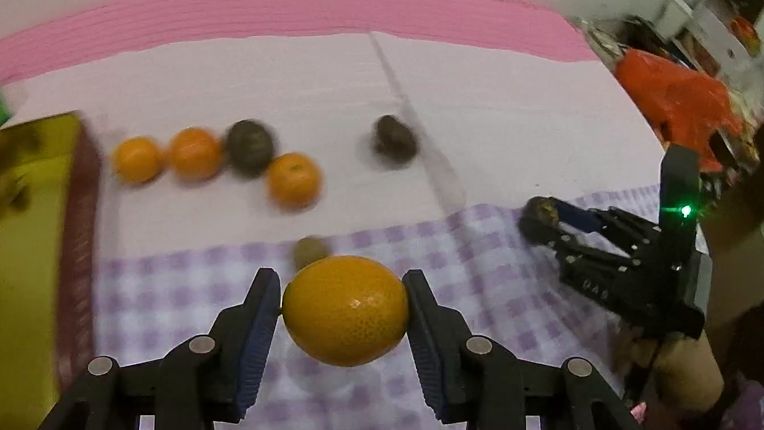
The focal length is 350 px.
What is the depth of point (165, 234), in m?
0.22
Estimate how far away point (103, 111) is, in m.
0.28
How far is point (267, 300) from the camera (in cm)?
9.8
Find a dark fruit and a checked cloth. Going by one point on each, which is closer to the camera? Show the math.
Dark fruit: pixel (251, 147), depth ≈ 24.6 cm
Checked cloth: pixel (166, 302), depth ≈ 19.7 cm
Comparison: 19.7 < 24.6
Closer to the camera: checked cloth
